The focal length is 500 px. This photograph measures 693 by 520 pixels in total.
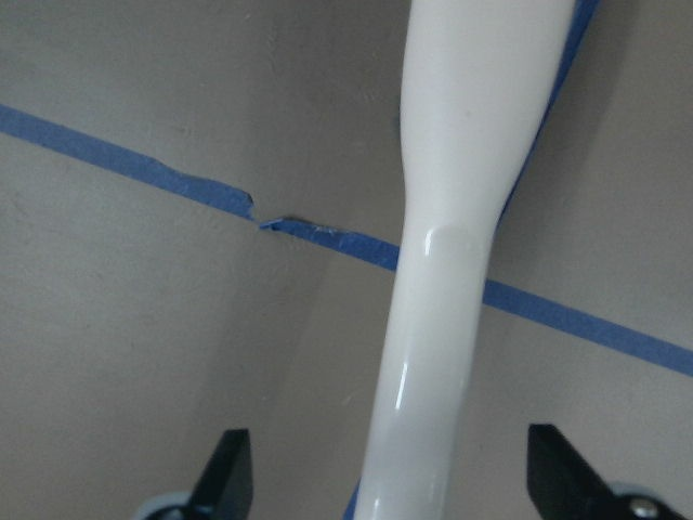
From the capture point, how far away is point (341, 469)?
21.9cm

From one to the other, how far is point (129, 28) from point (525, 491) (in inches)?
9.38

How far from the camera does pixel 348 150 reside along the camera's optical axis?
180 mm

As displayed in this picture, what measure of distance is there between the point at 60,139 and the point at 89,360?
0.297ft

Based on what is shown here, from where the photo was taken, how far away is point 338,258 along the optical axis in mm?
191

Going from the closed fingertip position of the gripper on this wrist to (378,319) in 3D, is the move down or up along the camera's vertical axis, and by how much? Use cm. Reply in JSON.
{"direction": "up", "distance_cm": 3.5}

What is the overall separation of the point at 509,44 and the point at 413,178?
3.7 centimetres

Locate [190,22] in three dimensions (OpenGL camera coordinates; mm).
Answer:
(-54, 82, -171)

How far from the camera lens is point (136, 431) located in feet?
0.721

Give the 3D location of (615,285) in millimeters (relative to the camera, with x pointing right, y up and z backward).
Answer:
(100, -9, -187)

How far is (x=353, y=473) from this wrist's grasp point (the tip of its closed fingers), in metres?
0.069

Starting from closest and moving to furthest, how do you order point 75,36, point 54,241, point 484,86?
point 484,86, point 75,36, point 54,241

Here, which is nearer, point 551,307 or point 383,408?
point 383,408

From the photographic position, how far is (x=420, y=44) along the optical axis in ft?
0.395

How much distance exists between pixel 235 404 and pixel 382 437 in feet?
0.358

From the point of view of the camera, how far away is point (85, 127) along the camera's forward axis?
0.601ft

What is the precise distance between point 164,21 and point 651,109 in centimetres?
16.8

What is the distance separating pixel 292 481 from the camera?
222 mm

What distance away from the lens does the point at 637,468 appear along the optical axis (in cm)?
20.9

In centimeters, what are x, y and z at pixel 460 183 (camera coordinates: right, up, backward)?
(2.7, 1.9, -12.1)

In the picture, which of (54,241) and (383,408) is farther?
(54,241)

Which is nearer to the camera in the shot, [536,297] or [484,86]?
[484,86]

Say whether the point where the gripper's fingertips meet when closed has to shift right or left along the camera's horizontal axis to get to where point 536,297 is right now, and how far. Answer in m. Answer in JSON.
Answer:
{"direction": "right", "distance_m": 0.059}

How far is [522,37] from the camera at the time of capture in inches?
4.51

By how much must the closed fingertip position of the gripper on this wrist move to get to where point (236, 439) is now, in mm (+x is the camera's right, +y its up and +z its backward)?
(-43, 8, 20)

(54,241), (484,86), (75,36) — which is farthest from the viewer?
(54,241)
